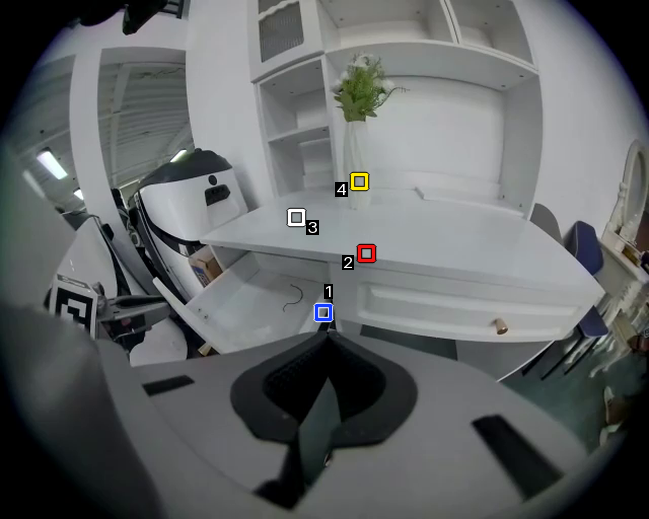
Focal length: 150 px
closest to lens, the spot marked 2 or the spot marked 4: The spot marked 2.
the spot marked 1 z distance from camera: 11.9 in.
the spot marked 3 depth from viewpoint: 14.7 in.
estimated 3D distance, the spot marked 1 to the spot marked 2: 6.5 in.
